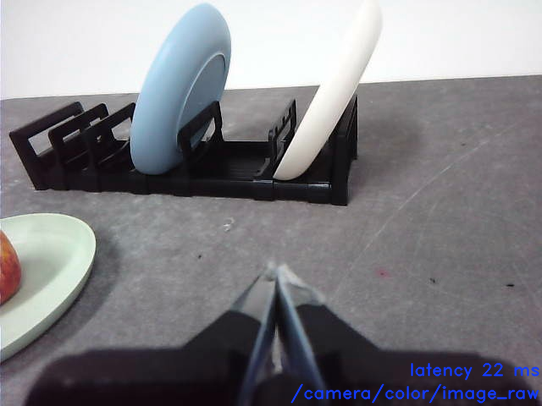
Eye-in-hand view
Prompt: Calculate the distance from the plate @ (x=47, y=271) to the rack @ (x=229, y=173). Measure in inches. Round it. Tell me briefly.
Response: The plate @ (x=47, y=271) and the rack @ (x=229, y=173) are 8 inches apart.

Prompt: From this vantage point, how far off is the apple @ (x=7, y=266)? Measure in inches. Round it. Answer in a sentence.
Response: The z-distance from the camera to the apple @ (x=7, y=266) is 12 inches.

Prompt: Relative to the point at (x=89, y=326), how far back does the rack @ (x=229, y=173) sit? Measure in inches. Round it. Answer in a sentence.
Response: The rack @ (x=229, y=173) is more remote from the camera than the point at (x=89, y=326) by 7 inches.

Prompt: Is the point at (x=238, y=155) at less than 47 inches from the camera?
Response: Yes.

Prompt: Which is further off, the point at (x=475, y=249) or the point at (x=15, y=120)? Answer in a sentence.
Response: Seen from the camera, of the point at (x=475, y=249) and the point at (x=15, y=120) the further one is the point at (x=15, y=120).

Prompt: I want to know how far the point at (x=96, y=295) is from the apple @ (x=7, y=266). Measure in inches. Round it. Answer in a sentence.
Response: The 3D distance between the point at (x=96, y=295) and the apple @ (x=7, y=266) comes to 3 inches.

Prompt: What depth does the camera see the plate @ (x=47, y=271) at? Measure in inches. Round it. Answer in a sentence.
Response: The distance from the camera to the plate @ (x=47, y=271) is 14 inches.

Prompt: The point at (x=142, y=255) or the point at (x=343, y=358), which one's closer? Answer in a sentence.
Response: From the camera's viewpoint, the closer of the point at (x=343, y=358) and the point at (x=142, y=255) is the point at (x=343, y=358).

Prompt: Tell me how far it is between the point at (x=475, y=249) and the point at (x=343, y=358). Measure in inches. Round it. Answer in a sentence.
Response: Measured in 3D, the distance from the point at (x=475, y=249) to the point at (x=343, y=358) is 12 inches.

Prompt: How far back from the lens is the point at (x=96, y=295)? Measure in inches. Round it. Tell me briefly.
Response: The depth of the point at (x=96, y=295) is 12 inches.

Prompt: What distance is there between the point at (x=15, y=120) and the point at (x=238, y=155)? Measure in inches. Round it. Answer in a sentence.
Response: The distance of the point at (x=15, y=120) from the point at (x=238, y=155) is about 22 inches.

